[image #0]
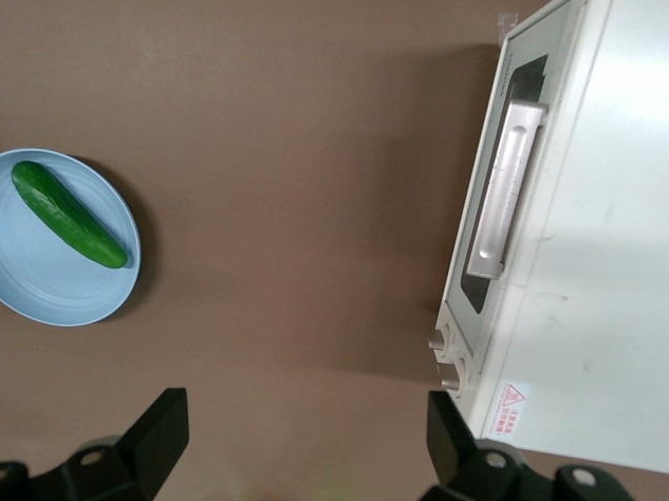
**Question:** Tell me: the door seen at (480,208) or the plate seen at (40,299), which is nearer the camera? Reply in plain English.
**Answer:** Of the door seen at (480,208) and the plate seen at (40,299), the camera is closer to the door.

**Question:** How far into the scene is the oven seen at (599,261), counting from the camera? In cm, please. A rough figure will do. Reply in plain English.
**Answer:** The oven seen at (599,261) has a depth from the camera of 29 centimetres.

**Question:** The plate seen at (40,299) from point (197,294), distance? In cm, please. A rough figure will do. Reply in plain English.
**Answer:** The distance from the plate seen at (40,299) to point (197,294) is 21 centimetres.

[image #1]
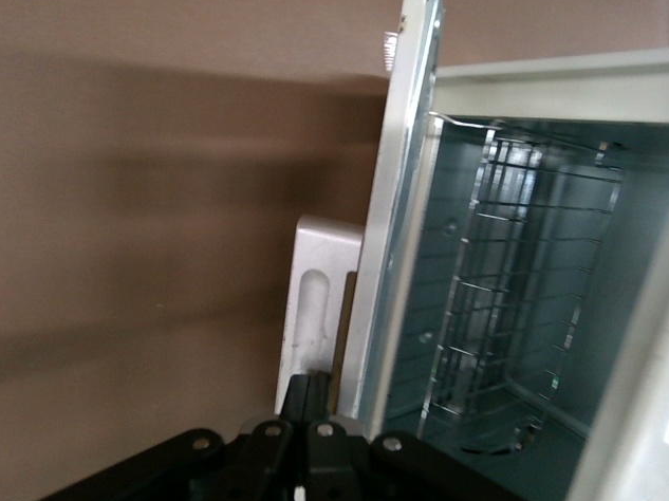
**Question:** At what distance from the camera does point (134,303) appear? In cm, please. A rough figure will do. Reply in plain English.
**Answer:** The depth of point (134,303) is 24 centimetres.

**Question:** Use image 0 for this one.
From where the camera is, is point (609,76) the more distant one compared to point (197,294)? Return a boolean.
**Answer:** false

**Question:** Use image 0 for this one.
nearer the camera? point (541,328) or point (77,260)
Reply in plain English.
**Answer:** Between point (77,260) and point (541,328), the nearer to the camera turns out to be point (541,328).

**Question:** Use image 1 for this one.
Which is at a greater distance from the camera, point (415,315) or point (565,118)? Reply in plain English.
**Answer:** Between point (415,315) and point (565,118), the object deeper in the scene is point (415,315).

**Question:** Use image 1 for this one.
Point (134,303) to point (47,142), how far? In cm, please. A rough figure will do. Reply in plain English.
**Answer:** A straight line from point (134,303) to point (47,142) would be 10 centimetres long.

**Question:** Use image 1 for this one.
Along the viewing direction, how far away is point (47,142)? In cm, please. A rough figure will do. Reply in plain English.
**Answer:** In camera coordinates, point (47,142) has a depth of 20 centimetres.

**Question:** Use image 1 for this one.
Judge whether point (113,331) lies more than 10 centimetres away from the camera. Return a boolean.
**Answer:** true

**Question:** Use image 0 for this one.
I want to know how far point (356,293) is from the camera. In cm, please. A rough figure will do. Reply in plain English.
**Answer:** The z-distance from the camera to point (356,293) is 54 centimetres.

